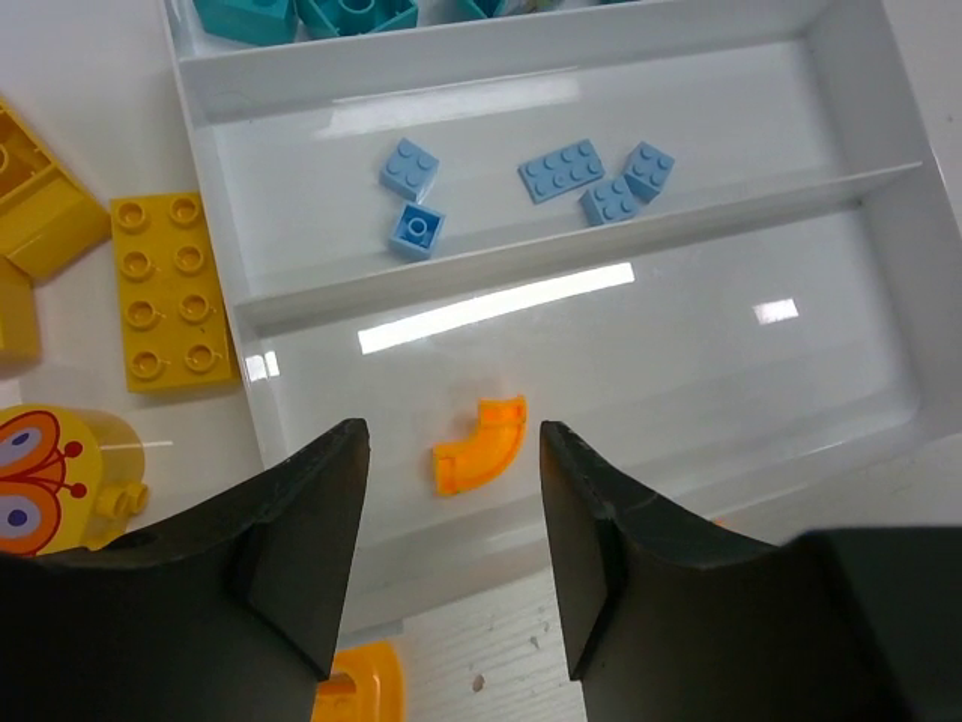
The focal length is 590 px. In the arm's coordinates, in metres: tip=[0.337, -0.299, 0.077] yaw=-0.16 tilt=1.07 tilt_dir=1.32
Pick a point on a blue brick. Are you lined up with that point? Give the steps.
Blue brick: pixel (573, 166)
Going straight down, the gripper lands at: (441, 443)
Error right in the image ≈ 0.052 m
Error up in the image ≈ 0.108 m
Image right, in the arm's axes = (cos(yaw), sin(yaw)) = (cos(-0.16), sin(-0.16)) = (0.987, -0.159)
Image up, in the arm's axes = (-sin(yaw), cos(yaw)) = (0.159, 0.987)
Move = error right × image right + error up × image up = 0.052 × (0.987, -0.159) + 0.108 × (0.159, 0.987) = (0.068, 0.098) m
Target = tip + move = (0.337, -0.299) + (0.068, 0.098) = (0.405, -0.201) m
Distance to move = √(0.068² + 0.098²) = 0.119 m
Lined up (within 0.02 m)? 0.119 ≥ 0.02, so no
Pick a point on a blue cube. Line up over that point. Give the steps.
Blue cube: pixel (415, 233)
Going straight down, the gripper lands at: (441, 443)
Error right in the image ≈ -0.010 m
Error up in the image ≈ 0.073 m
Image right, in the arm's axes = (cos(yaw), sin(yaw)) = (cos(-0.16), sin(-0.16)) = (0.987, -0.159)
Image up, in the arm's axes = (-sin(yaw), cos(yaw)) = (0.159, 0.987)
Move = error right × image right + error up × image up = -0.010 × (0.987, -0.159) + 0.073 × (0.159, 0.987) = (0.002, 0.074) m
Target = tip + move = (0.337, -0.299) + (0.002, 0.074) = (0.339, -0.225) m
Distance to move = √(0.002² + 0.074²) = 0.074 m
Already lined up (within 0.02 m)? 0.074 ≥ 0.02, so no
